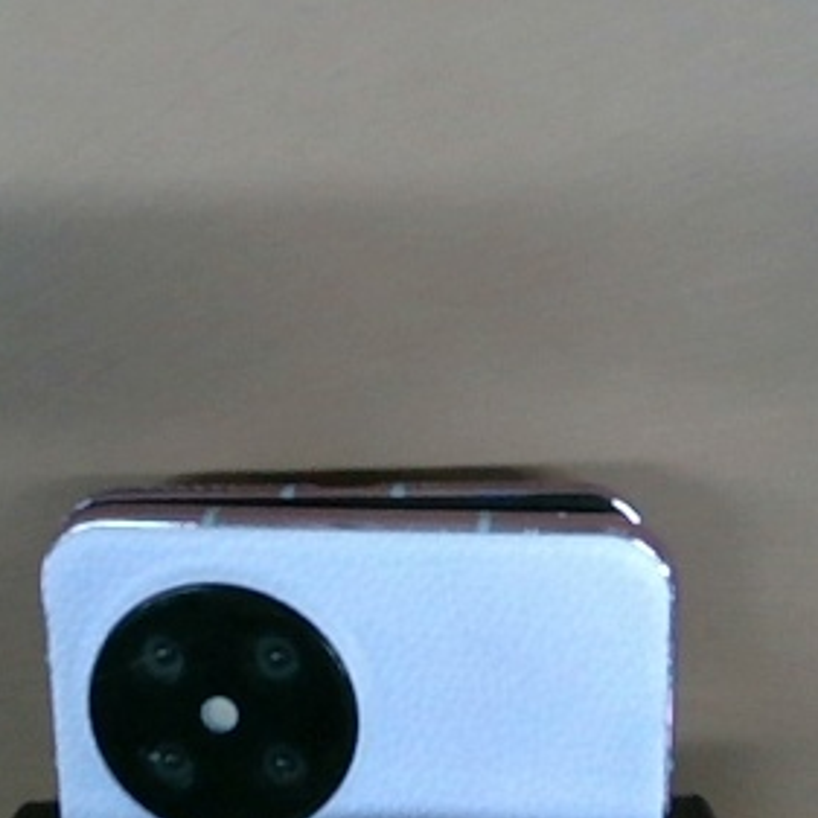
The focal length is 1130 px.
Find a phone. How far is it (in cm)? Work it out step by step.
Pixel: (365, 705)
Opposite edges: (62, 793), (668, 793)
Size in pixels = 668 - 62 = 606 px
Actual size ≈ 7.0 cm
Distance = focal length · actual size / size in pixels = 1130 · 7.0 / 606 = 13.1 cm
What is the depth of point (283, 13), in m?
0.136
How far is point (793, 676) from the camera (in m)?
0.153
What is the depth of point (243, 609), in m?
0.124
